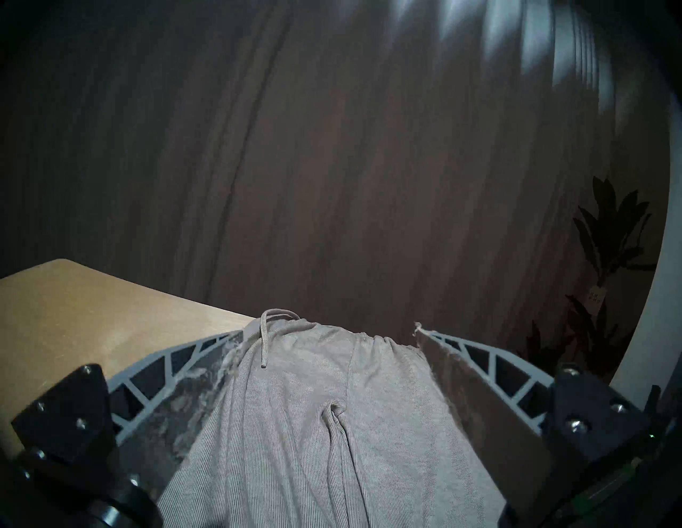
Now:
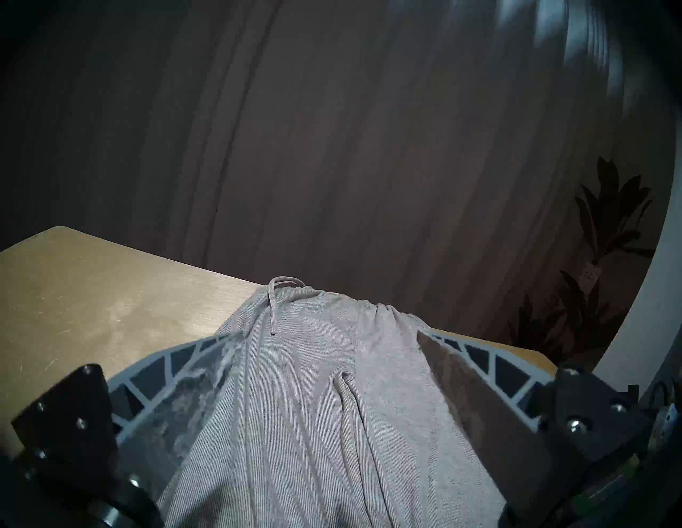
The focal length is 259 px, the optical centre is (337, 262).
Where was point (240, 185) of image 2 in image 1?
[243, 224]
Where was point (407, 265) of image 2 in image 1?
[410, 298]
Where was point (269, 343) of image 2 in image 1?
[258, 375]
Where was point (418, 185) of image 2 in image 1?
[415, 218]
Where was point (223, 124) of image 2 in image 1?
[226, 166]
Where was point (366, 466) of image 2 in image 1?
[353, 501]
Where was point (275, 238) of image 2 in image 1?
[277, 274]
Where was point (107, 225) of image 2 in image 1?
[113, 262]
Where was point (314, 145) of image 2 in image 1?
[313, 184]
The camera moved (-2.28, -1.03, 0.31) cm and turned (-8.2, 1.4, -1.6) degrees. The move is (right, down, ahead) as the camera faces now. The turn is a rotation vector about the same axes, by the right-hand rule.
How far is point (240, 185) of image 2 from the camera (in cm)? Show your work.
Match in image 1: (243, 224)
Lens distortion: small
Without the rotation = (243, 224) rotated by (8.2, -1.4, 1.6) degrees = (234, 182)
Disparity in x = 234 - 240 = -6 px, too small to triangulate
Estimated depth ≈ 101.0 cm
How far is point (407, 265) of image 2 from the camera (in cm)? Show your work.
Match in image 1: (410, 298)
Lens distortion: small
Without the rotation = (410, 298) rotated by (8.2, -1.4, 1.6) degrees = (402, 262)
Disparity in x = 402 - 407 = -5 px, too small to triangulate
Estimated depth ≈ 120.2 cm
